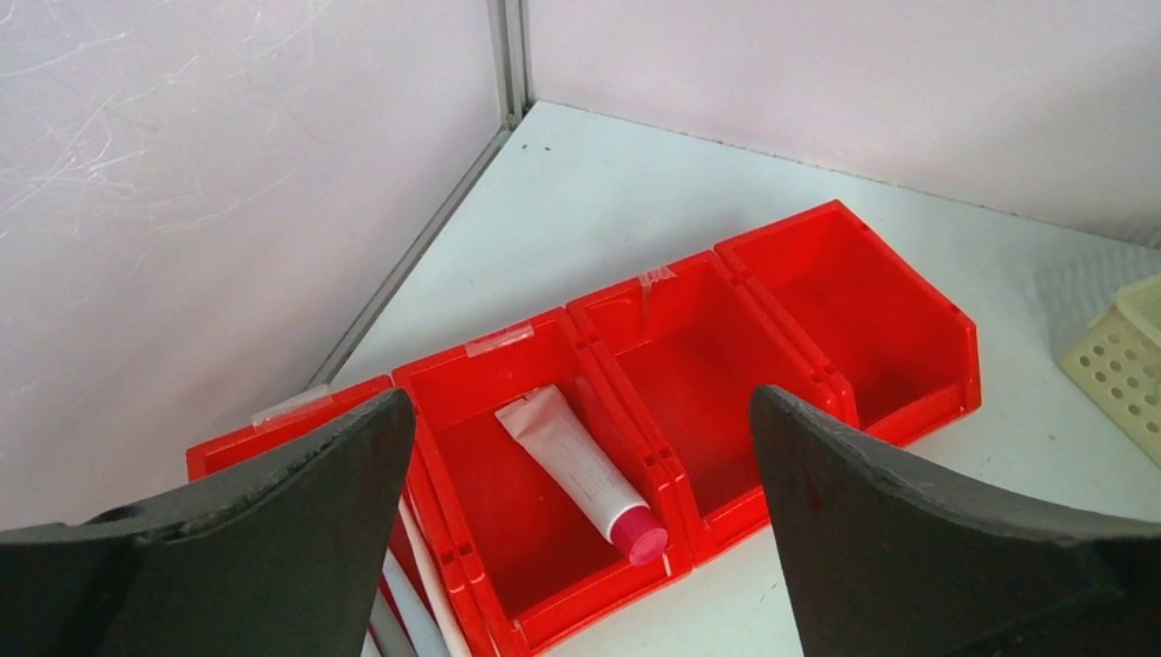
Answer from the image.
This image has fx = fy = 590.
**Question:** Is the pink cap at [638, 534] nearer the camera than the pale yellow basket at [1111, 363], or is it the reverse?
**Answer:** the pink cap

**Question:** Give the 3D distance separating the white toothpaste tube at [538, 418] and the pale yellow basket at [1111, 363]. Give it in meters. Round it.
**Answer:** 0.42 m

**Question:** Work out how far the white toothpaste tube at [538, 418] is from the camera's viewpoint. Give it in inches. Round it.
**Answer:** 16 in

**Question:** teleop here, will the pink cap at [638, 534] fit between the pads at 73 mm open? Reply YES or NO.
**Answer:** YES

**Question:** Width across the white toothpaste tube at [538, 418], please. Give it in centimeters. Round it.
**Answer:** 3 cm

